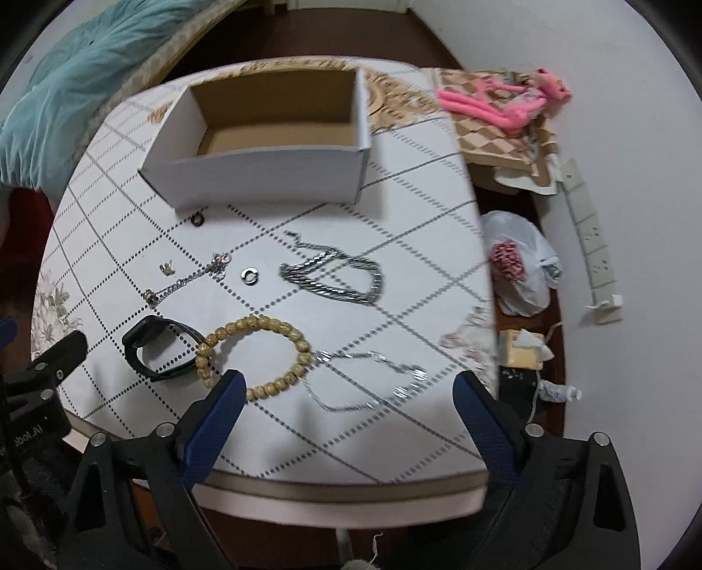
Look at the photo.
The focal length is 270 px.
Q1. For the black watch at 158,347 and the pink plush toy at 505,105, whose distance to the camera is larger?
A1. The pink plush toy.

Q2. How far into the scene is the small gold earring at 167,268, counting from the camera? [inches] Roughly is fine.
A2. 8 inches.

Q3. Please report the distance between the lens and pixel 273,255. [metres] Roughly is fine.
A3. 0.21 metres.

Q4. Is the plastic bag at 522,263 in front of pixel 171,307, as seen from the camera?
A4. No.

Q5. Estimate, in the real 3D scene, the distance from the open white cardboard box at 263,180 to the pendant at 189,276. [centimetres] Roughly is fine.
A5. 10 centimetres.

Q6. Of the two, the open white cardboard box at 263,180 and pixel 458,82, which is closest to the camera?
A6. The open white cardboard box at 263,180.

